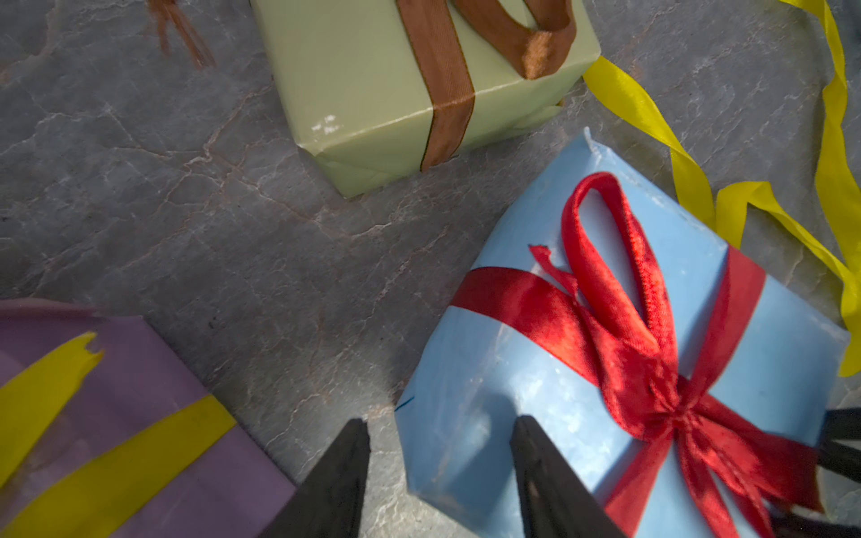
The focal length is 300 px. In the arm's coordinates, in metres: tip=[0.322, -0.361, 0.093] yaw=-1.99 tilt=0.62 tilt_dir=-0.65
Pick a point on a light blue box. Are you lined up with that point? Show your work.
Light blue box: at (485, 376)
Where the gripper would land if lowered straight down: (434, 435)
Offset right in the picture ≈ 0.013 m
Offset up in the picture ≈ 0.019 m
Picture right, in the arm's axes = (cos(yaw), sin(yaw)) = (cos(-1.99), sin(-1.99)) = (-0.407, -0.913)
Picture up, in the arm's axes = (-sin(yaw), cos(yaw)) = (0.913, -0.407)
Move = offset right × picture right + offset up × picture up = 0.013 × (-0.407, -0.913) + 0.019 × (0.913, -0.407) = (0.012, -0.020) m
Target = tip + move = (0.322, -0.361) + (0.012, -0.020) = (0.334, -0.381) m
Distance to move = √(0.012² + (-0.020)²) = 0.023 m
Lined up (within 0.02 m)? 0.023 ≥ 0.02, so no
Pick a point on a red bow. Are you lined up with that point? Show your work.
Red bow: at (623, 352)
Where the gripper would land if lowered straight down: (434, 435)
Offset right in the picture ≈ 0.054 m
Offset up in the picture ≈ 0.025 m
Picture right, in the arm's axes = (cos(yaw), sin(yaw)) = (cos(-1.99), sin(-1.99)) = (-0.407, -0.913)
Picture up, in the arm's axes = (-sin(yaw), cos(yaw)) = (0.913, -0.407)
Move = offset right × picture right + offset up × picture up = 0.054 × (-0.407, -0.913) + 0.025 × (0.913, -0.407) = (0.001, -0.059) m
Target = tip + move = (0.322, -0.361) + (0.001, -0.059) = (0.323, -0.420) m
Distance to move = √(0.001² + (-0.059)²) = 0.059 m
Lined up (within 0.02 m)? 0.059 ≥ 0.02, so no
